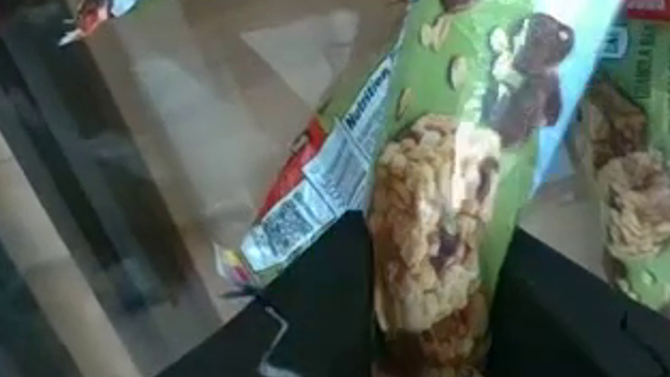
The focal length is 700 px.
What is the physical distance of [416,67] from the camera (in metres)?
0.087

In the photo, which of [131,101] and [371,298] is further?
[131,101]

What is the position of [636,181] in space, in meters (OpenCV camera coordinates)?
(0.068, -0.002, 0.155)

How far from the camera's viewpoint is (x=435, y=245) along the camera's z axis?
0.084 metres

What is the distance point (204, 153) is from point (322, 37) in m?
0.047

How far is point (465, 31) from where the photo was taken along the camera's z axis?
0.083 m

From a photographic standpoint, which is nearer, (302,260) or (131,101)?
(302,260)

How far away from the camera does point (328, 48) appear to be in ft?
0.552

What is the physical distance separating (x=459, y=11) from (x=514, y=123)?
0.015 m

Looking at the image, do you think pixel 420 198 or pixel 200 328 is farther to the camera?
pixel 200 328

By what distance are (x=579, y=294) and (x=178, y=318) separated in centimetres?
16.4

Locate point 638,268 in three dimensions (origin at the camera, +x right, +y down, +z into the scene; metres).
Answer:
(0.073, 0.019, 0.165)

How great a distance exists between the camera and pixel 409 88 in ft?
0.285

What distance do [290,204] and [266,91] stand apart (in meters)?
0.030

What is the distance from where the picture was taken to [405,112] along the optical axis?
8.7 cm

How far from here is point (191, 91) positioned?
0.583ft

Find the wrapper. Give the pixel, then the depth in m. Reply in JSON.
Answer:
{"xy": [422, 232], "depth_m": 0.084}

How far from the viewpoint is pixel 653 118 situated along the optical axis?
0.146m
